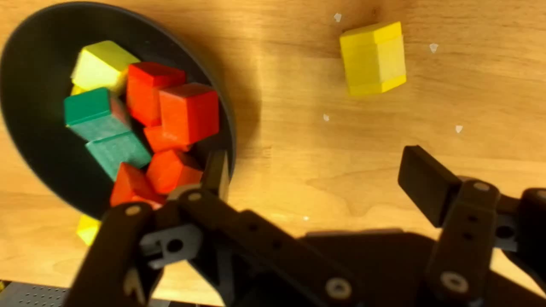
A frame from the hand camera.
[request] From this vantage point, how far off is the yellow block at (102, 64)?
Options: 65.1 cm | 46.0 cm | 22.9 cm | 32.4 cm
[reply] 22.9 cm
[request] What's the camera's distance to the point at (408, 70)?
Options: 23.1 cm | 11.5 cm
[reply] 23.1 cm
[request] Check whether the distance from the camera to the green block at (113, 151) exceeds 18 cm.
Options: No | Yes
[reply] Yes
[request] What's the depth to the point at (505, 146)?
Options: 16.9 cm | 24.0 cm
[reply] 24.0 cm
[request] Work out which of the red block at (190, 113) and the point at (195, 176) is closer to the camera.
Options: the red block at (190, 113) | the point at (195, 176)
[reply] the red block at (190, 113)
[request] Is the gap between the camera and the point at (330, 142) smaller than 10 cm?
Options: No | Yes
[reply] No
